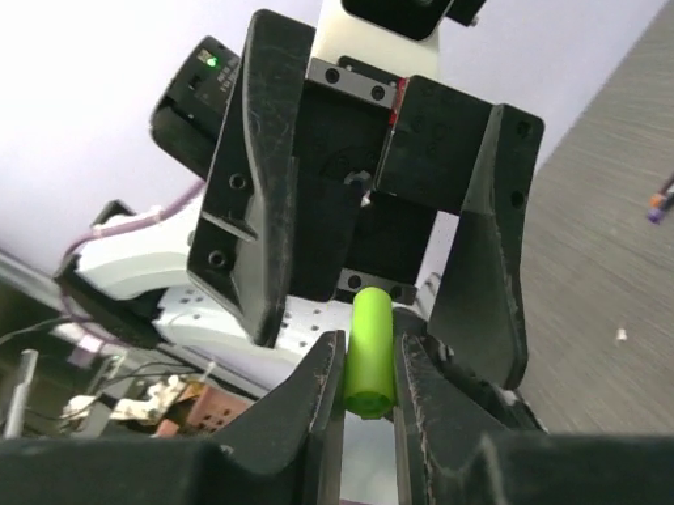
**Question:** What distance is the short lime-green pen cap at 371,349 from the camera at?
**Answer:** Estimated at 0.13 m.

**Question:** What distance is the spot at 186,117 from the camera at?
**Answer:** Estimated at 0.29 m.

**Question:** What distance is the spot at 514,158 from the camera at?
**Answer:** Estimated at 0.22 m.

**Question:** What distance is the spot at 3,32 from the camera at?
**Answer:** Estimated at 0.69 m.

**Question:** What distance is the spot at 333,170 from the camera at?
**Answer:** Estimated at 0.23 m.

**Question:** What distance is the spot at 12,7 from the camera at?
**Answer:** Estimated at 0.68 m.

